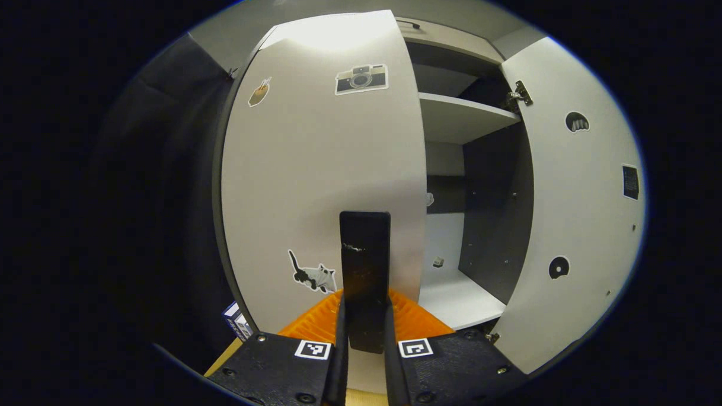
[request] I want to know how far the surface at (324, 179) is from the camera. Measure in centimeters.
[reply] 15.6
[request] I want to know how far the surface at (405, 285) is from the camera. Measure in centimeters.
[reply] 14.6
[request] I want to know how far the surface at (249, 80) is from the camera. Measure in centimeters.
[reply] 17.0
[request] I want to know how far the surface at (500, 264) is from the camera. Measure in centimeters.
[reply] 29.1
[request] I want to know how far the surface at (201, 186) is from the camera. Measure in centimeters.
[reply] 49.6
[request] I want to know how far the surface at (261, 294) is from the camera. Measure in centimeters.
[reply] 17.6
